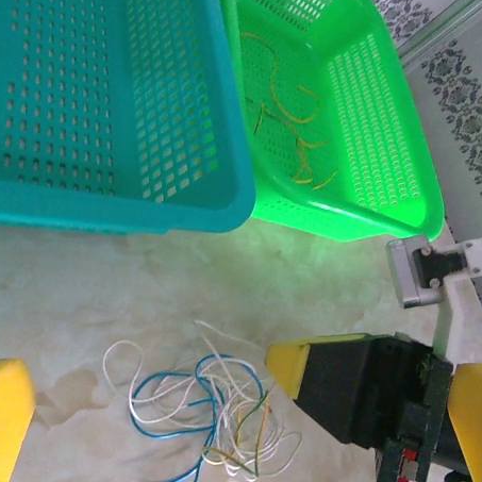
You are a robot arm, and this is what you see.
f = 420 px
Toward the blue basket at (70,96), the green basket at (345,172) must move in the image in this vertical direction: up.
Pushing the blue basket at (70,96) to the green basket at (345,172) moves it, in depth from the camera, farther
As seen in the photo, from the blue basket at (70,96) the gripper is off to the right.
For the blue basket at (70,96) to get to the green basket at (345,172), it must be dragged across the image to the right.
